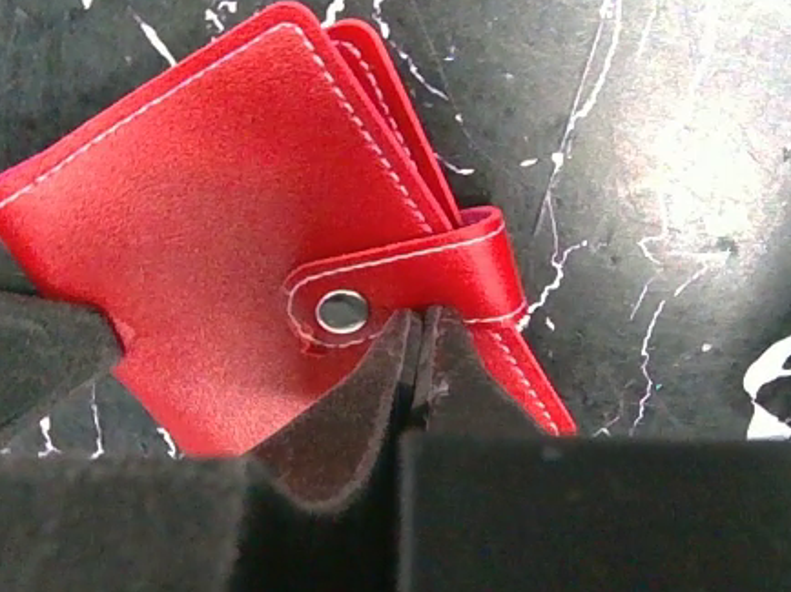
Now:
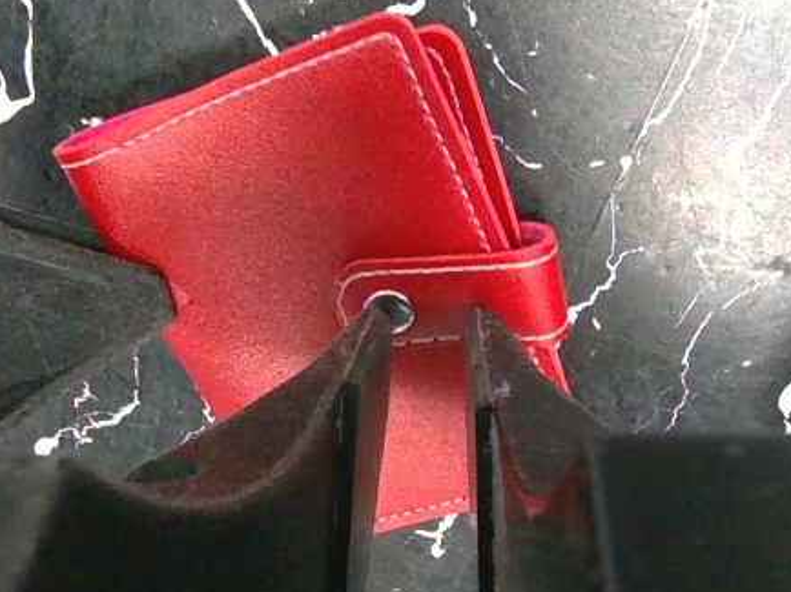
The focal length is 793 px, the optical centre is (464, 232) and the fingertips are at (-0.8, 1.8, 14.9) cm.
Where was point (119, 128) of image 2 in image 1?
[31, 165]
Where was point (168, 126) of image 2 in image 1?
[79, 154]
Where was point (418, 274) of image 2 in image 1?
[366, 268]
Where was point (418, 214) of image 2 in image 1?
[353, 206]
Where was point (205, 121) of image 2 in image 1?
[116, 143]
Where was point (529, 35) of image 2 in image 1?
[443, 40]
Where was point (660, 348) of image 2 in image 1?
[618, 342]
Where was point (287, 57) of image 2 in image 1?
[190, 64]
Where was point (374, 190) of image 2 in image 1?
[304, 189]
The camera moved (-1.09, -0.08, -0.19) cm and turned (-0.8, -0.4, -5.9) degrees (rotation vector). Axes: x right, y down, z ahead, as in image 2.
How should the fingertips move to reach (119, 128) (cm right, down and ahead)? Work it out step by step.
In image 1: (31, 165)
Lens distortion: small
Corrected for the turn = (31, 165) rotated by (0.8, 0.4, 5.9) degrees = (47, 110)
Parallax in x = 47 - 119 = -72 px
Pixels from centre = 47 - 464 = -417 px
Depth = (focal length × move right - pixels from centre × move ahead) / parallax = (793 × (-1.09) - (-417) × (-0.19)) / (-72) = (-864.37 - 79.23) / (-72) = -943.6 / (-72) = 13.1 cm
Right of the camera = (x - centre x) × depth / focal length = (119 - 464) × 13.1 / 793 = -5.7 cm
Down from the camera = (y - centre y) × depth / focal length = (128 - 232) × 13.1 / 793 = -1.7 cm
Offset = (right, down, depth) - fingertips = (-5.7, -1.7, 13.1) - (-0.8, 1.8, 14.9) = (-4.9, -3.5, -1.8) cm
Would closing now pinch that exact spot? no
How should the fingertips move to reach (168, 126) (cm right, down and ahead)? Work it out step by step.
In image 1: (79, 154)
Lens distortion: small
Corrected for the turn = (79, 154) rotated by (0.8, 0.4, 5.9) degrees = (96, 104)
Parallax in x = 96 - 168 = -72 px
Pixels from centre = 96 - 464 = -368 px
Depth = (focal length × move right - pixels from centre × move ahead) / parallax = (793 × (-1.09) - (-368) × (-0.19)) / (-72) = (-864.37 - 69.92) / (-72) = -934.29 / (-72) = 13.0 cm
Right of the camera = (x - centre x) × depth / focal length = (168 - 464) × 13.0 / 793 = -4.9 cm
Down from the camera = (y - centre y) × depth / focal length = (126 - 232) × 13.0 / 793 = -1.7 cm
Offset = (right, down, depth) - fingertips = (-4.9, -1.7, 13.0) - (-0.8, 1.8, 14.9) = (-4.1, -3.5, -1.9) cm
Would closing now pinch that exact spot? no
